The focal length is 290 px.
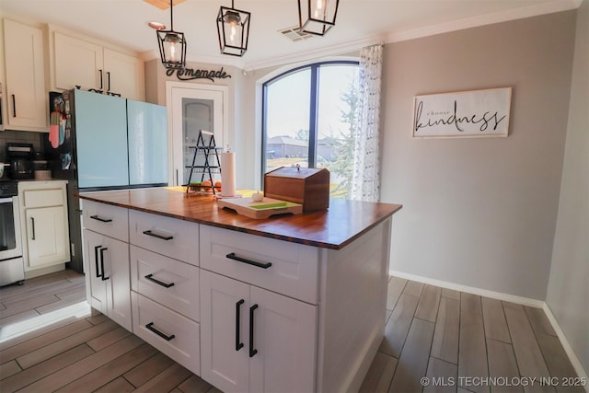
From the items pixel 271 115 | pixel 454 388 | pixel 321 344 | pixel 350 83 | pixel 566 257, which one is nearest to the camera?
pixel 321 344

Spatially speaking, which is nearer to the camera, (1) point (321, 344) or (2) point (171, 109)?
(1) point (321, 344)

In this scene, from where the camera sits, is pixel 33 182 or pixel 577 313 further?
pixel 33 182

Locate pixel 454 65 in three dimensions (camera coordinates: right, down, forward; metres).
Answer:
(1.43, -1.17, 2.62)

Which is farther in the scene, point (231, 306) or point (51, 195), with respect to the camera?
point (51, 195)

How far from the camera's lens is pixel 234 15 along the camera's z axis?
1.42 meters

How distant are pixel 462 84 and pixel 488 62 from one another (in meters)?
0.24

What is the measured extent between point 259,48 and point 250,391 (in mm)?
3359

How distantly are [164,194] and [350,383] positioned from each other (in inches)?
62.7

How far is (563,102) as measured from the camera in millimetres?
2236

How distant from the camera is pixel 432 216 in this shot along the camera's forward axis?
2.81 m

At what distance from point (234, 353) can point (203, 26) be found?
2940 millimetres

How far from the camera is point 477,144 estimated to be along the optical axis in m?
2.55

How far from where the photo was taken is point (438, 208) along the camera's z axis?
9.11 ft

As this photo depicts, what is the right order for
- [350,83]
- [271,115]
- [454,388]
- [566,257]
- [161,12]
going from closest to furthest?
[454,388] → [566,257] → [161,12] → [350,83] → [271,115]

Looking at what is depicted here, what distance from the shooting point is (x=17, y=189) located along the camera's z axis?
2.57 metres

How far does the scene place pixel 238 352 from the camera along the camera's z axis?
4.12 ft

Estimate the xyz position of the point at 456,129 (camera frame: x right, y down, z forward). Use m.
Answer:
(1.45, -0.60, 2.62)

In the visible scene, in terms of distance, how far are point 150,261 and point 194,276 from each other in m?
0.37

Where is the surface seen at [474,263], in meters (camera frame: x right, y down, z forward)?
(1.63, 0.61, 2.65)

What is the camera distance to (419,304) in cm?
244

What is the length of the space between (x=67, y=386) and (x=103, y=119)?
2375 mm

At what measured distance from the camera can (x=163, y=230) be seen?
4.83ft
